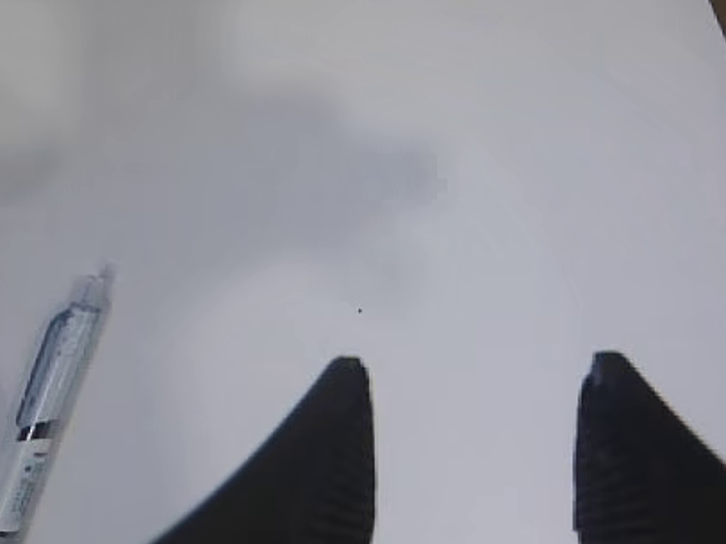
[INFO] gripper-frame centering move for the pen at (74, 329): 14.5 cm left and 10.8 cm down
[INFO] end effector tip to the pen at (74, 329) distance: 25.7 cm
